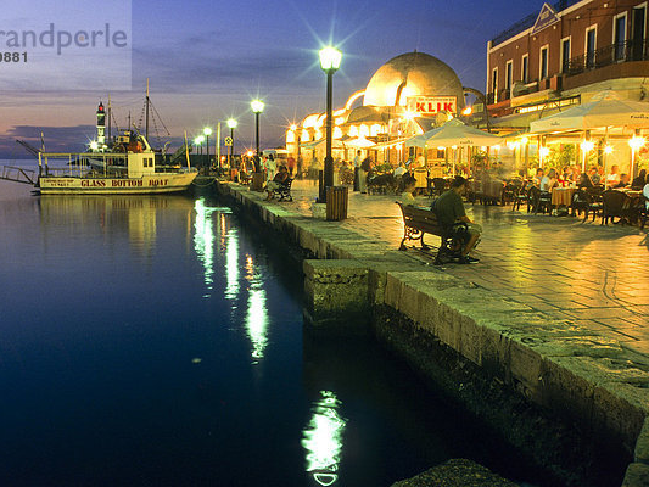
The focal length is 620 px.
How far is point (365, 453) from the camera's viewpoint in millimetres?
4812

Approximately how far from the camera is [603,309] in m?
5.53

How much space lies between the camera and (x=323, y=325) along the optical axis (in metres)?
7.31

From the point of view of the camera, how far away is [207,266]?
13.3 metres

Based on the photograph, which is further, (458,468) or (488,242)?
(488,242)

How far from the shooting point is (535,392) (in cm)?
403

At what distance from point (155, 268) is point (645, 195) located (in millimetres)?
9394

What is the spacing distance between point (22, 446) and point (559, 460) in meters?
3.94

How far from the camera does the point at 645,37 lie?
22736 mm

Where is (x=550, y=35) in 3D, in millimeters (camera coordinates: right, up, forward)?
(11305, 10369, 31310)

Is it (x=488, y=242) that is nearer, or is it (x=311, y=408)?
(x=311, y=408)

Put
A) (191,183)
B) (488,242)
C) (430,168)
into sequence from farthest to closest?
(191,183), (430,168), (488,242)

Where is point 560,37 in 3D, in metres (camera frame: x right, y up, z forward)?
(11.32, 9.89, 30.06)

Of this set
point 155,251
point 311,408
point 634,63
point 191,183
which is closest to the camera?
point 311,408

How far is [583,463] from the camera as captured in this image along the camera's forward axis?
3679 millimetres

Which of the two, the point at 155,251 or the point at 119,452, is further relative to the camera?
the point at 155,251

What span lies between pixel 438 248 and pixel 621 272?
2337 millimetres

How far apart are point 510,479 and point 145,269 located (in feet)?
32.5

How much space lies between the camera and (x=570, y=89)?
24.3 m

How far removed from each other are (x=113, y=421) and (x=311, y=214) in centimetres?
1054

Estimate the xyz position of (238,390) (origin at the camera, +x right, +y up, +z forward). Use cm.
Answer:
(-84, -143, 606)

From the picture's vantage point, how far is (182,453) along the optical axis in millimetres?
4742

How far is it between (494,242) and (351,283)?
3.51 metres
